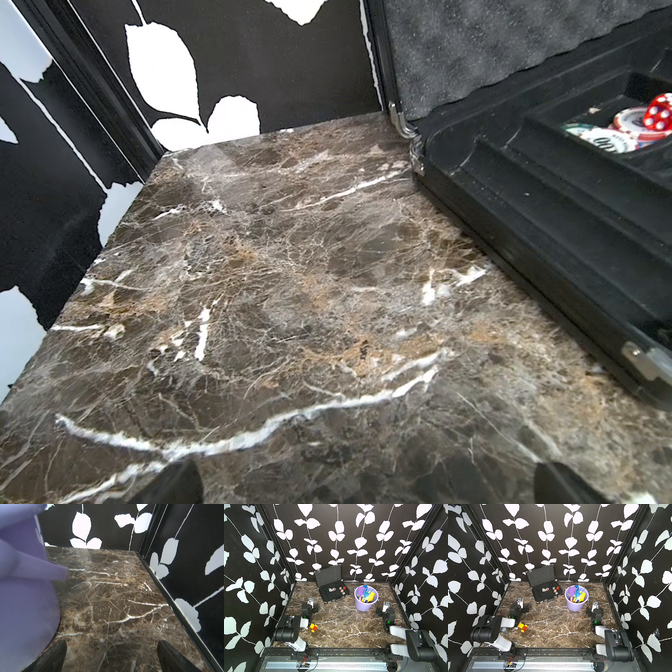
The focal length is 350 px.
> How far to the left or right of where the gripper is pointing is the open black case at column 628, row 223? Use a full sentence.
Laterally, the open black case at column 628, row 223 lies away from the gripper tips by 0.151 metres right.
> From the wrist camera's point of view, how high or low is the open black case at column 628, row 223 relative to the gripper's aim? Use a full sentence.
In end-effector coordinates, the vertical delta from the gripper's pointing axis to the open black case at column 628, row 223 is 0.027 metres up.
